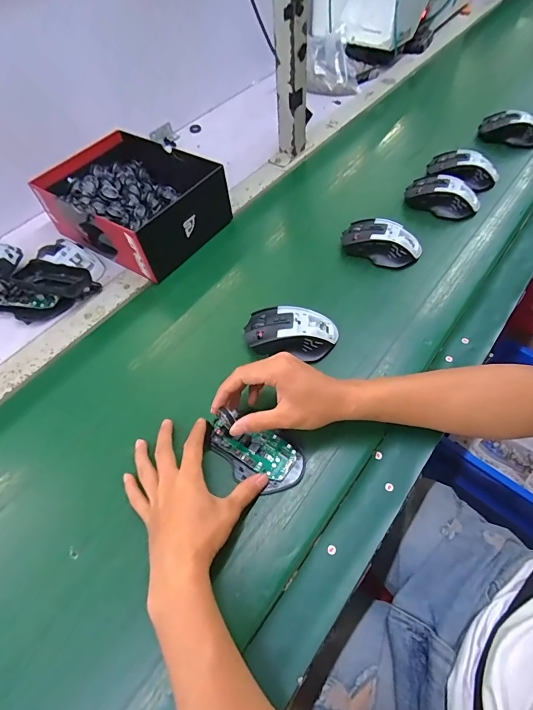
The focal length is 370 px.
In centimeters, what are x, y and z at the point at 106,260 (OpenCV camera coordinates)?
(-25.2, -14.7, 61.0)

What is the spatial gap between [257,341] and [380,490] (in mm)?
221

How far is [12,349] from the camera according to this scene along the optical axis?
518 mm

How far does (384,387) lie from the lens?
1.235 ft

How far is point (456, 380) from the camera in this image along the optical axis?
0.376 m

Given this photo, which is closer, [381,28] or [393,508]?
[393,508]

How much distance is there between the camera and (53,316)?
540mm

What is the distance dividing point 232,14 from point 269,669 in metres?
1.062

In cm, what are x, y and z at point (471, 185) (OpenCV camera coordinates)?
(33.9, -27.6, 62.2)

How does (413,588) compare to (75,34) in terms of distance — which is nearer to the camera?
(413,588)

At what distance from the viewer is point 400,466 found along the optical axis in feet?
1.257

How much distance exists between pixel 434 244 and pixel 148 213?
0.463 metres

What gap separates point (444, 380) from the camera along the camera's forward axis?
1.239 ft

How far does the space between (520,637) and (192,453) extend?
37.2 centimetres

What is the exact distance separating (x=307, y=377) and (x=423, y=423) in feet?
0.450

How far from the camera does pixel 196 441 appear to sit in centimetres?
38.2

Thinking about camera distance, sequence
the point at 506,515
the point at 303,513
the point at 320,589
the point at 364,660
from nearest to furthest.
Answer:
the point at 320,589 < the point at 303,513 < the point at 364,660 < the point at 506,515

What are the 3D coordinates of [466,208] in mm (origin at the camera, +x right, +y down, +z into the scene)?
(320, -230, 597)

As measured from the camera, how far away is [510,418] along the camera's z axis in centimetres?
36.0

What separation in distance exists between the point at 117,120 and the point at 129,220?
617mm

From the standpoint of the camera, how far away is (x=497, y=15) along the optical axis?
113.3 cm

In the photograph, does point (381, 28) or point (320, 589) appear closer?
point (320, 589)

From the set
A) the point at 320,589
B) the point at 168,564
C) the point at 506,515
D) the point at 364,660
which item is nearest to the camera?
the point at 168,564
